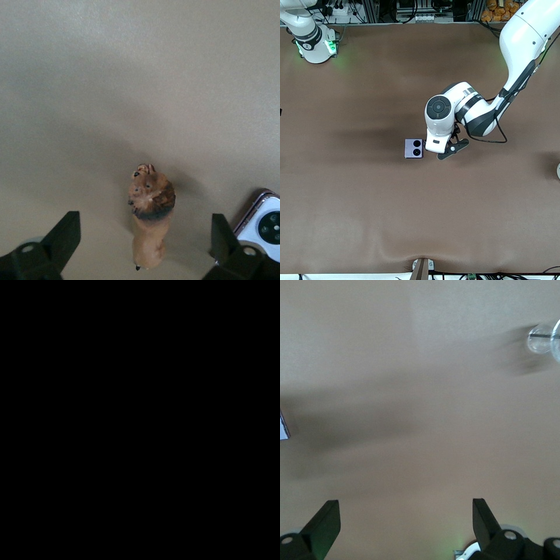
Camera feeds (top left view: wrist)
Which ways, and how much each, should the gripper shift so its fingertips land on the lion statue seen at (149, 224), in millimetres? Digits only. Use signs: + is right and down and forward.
3, -5, -6
